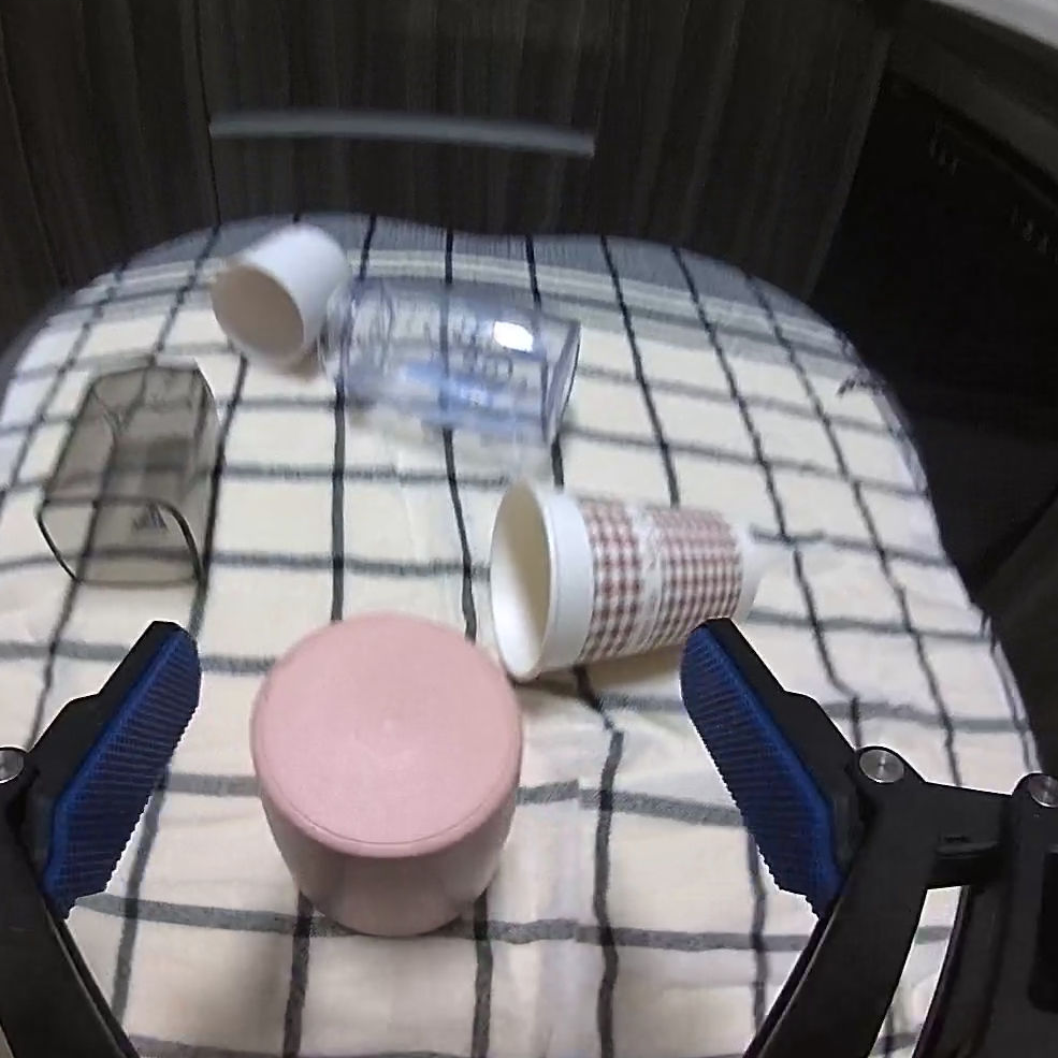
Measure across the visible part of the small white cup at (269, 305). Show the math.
True size ≈ 8.5 cm
Edges: (247, 354), (308, 223)
Size in the image = √((308 - 247)² + (354 - 223)²) = 145 px
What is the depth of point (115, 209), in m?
1.00
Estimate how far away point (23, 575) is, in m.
0.26
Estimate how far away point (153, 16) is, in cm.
76.2
